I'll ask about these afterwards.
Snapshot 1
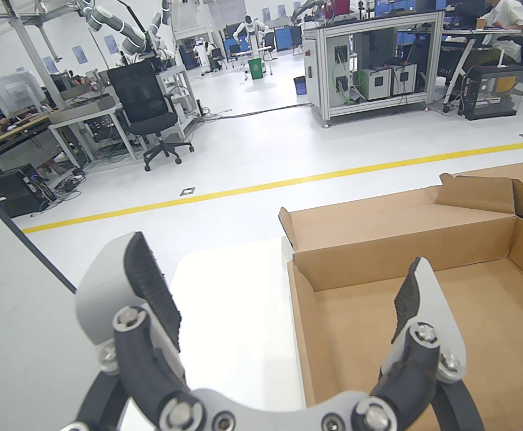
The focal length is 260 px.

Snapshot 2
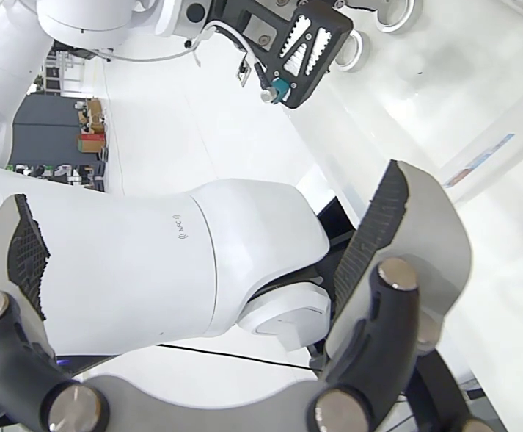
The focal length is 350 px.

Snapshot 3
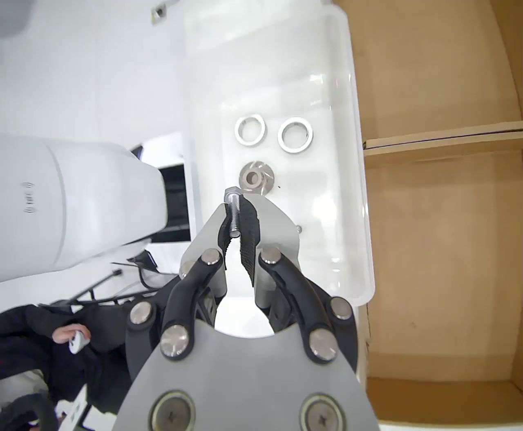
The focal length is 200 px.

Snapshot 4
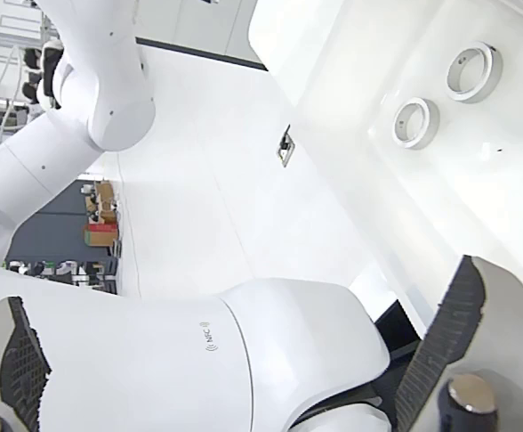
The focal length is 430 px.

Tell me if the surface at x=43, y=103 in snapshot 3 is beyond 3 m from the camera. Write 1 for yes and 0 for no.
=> 0
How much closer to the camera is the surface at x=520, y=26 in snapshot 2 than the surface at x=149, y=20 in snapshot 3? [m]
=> 0.799 m
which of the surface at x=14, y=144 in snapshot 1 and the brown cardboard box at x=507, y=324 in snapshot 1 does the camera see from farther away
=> The surface at x=14, y=144 in snapshot 1
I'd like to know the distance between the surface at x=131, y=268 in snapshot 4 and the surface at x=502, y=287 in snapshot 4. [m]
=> ~4.194 m
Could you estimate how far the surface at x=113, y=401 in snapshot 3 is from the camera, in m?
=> ~0.714 m
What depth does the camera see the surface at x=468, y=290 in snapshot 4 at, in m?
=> ~0.093 m
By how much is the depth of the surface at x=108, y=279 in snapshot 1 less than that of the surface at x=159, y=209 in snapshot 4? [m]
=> 3.484 m
